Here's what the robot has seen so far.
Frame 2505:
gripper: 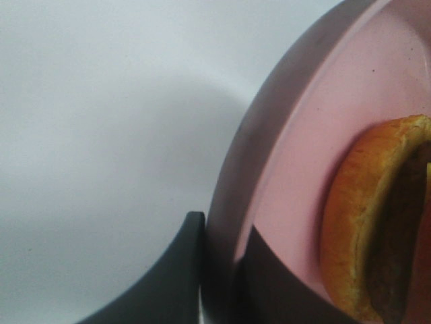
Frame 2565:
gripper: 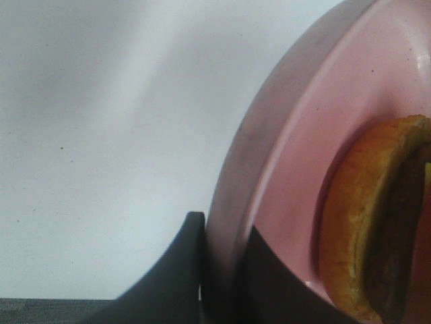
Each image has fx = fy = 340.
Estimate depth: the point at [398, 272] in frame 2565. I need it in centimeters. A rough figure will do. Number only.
13
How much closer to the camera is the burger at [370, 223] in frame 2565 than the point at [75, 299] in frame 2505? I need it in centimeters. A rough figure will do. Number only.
11
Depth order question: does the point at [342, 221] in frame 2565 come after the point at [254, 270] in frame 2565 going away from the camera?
yes
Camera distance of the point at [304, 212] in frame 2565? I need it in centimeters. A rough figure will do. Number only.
14
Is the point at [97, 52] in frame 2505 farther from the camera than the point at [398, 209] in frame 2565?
yes
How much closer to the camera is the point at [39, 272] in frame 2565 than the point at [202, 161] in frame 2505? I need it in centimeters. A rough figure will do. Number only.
8
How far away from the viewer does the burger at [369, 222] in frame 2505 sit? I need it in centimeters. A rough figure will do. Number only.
13
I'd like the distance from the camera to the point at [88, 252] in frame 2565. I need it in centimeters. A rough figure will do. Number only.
25
